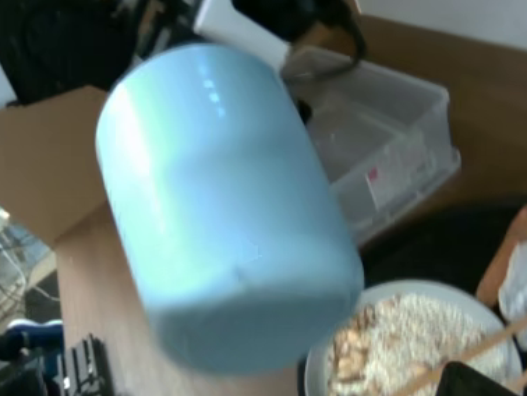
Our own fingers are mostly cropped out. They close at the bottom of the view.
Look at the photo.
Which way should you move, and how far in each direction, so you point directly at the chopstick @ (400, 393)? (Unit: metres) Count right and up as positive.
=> +0.144, -0.233
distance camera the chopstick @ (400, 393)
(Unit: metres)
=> 0.392
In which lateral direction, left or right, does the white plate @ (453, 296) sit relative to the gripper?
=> right
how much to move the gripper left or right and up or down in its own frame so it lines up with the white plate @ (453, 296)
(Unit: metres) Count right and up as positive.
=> +0.207, -0.176
